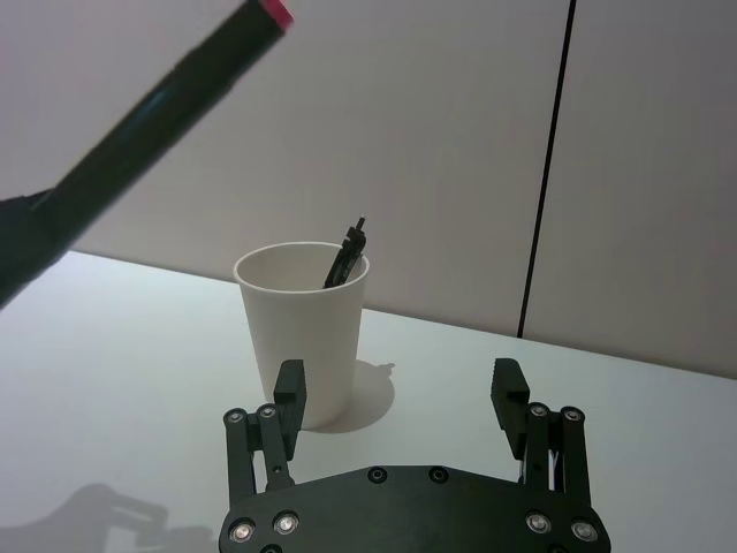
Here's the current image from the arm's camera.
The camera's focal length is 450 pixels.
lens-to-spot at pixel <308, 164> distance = 45.1 centimeters
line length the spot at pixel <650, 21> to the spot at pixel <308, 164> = 30.0 centimeters
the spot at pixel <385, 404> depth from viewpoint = 34.4 centimeters
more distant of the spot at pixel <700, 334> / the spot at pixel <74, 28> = the spot at pixel <74, 28>
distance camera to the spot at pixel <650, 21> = 31.4 centimeters
